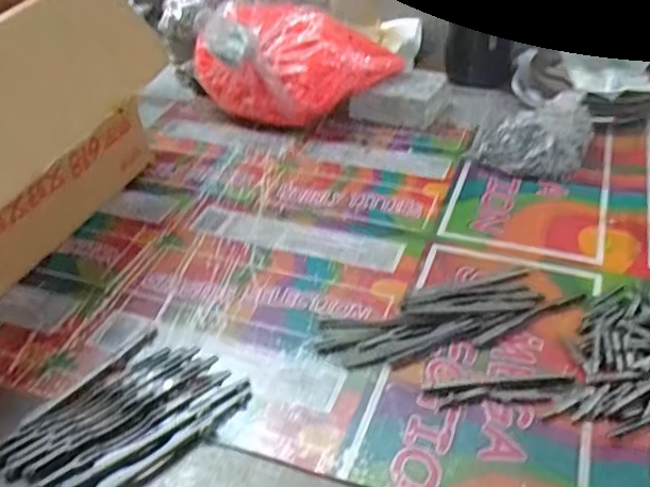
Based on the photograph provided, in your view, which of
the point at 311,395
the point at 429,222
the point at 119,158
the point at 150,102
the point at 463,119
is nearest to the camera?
the point at 311,395

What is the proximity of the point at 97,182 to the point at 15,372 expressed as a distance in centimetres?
16.2

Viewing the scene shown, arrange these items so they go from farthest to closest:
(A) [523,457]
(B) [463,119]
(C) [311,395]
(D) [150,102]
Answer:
1. (D) [150,102]
2. (B) [463,119]
3. (C) [311,395]
4. (A) [523,457]

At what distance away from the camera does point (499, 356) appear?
0.329 metres

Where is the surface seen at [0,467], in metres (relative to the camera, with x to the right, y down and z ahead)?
(-0.153, 0.106, 0.291)

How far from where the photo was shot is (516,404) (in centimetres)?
30.1

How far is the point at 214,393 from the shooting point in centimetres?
31.7

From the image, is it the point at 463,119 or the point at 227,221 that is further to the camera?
the point at 463,119

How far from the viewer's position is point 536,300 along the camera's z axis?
1.168 feet

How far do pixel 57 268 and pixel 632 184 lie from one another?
1.358 feet

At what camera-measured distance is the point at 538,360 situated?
12.79 inches

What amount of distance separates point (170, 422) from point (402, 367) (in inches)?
4.86

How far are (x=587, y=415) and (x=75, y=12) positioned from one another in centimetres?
37.5

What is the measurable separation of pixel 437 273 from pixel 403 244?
37mm

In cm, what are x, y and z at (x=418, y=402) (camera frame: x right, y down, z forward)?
(4.8, 8.2, 31.0)

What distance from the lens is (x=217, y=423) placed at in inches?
12.06

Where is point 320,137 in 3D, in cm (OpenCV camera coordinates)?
(-0.3, -9.2, 52.8)

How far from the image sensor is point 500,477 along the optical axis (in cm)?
27.2

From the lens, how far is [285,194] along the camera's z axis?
464 mm

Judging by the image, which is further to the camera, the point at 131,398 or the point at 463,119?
the point at 463,119

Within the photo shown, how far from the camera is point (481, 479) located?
273 mm

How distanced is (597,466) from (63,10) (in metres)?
0.389

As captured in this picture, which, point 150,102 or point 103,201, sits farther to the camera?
point 150,102
